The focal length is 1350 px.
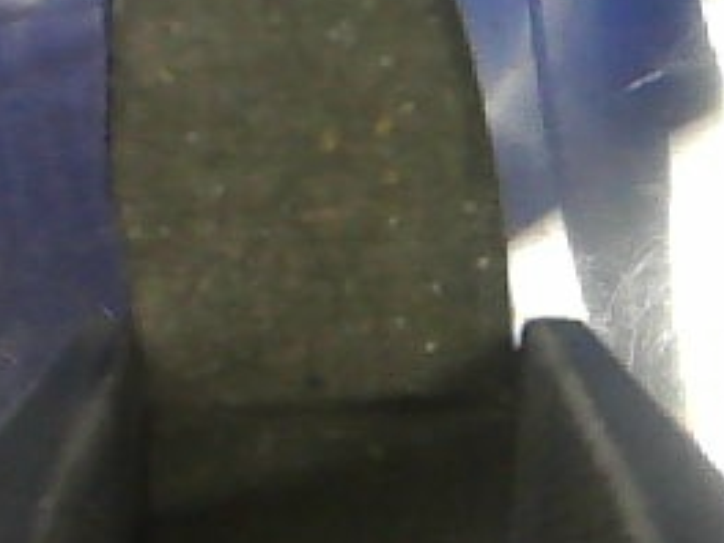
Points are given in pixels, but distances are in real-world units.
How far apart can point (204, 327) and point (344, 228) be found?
1.4 centimetres

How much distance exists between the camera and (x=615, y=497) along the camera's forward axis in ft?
0.299

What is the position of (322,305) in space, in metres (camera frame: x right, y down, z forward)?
(-0.003, 0.003, 0.111)

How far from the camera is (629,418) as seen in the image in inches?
3.98

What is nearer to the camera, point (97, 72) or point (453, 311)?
point (453, 311)

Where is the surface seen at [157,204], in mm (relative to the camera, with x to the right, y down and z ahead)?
(-16, -5, 108)

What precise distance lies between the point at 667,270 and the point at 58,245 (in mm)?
183

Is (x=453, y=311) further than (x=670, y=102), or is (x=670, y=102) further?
(x=670, y=102)

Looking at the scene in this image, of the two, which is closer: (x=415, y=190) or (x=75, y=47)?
(x=415, y=190)

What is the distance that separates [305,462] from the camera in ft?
0.380

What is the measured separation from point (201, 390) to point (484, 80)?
368 millimetres

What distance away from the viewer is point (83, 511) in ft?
0.306

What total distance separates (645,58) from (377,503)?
1.273 feet

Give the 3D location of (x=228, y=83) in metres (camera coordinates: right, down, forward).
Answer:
(-0.011, -0.015, 0.106)

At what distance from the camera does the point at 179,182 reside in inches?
4.24

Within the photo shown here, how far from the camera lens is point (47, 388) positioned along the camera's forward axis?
0.348ft

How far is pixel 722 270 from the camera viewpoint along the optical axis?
0.413m

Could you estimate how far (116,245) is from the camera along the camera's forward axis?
407 millimetres

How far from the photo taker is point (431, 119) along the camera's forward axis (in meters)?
0.108

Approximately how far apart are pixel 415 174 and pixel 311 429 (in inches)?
0.91

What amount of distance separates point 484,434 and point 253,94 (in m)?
0.035
